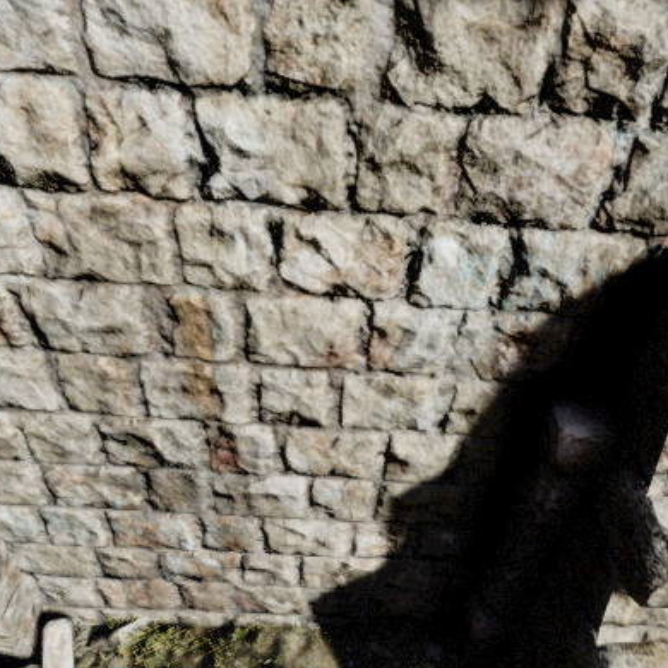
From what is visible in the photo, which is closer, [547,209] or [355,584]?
[547,209]

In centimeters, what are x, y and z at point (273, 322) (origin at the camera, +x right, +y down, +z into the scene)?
(-31, -5, 292)

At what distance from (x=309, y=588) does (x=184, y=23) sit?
13.4 ft

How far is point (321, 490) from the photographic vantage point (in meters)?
3.74

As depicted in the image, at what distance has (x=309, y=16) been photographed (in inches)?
82.4

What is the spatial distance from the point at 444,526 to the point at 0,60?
3670 mm

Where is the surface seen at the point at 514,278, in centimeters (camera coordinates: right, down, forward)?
(91, -27, 270)

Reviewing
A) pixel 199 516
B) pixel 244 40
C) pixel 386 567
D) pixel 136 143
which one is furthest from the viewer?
pixel 386 567

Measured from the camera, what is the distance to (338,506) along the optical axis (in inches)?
151

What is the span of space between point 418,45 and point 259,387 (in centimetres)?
193

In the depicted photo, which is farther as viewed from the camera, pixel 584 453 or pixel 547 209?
pixel 584 453

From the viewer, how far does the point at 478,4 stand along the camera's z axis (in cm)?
204

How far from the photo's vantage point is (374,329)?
2921 mm

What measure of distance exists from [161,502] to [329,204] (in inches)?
99.9

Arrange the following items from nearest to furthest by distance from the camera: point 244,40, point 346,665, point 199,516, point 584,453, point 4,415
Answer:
point 244,40 → point 584,453 → point 4,415 → point 199,516 → point 346,665

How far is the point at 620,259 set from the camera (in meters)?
2.61

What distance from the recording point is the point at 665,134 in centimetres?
226

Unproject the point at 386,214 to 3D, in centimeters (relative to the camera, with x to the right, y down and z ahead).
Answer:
(25, -54, 254)

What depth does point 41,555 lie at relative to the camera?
14.2ft

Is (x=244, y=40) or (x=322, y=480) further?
(x=322, y=480)

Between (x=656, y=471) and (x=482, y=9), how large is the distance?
2.13 metres

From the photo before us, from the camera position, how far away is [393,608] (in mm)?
4670

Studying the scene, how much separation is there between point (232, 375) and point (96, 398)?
2.77ft
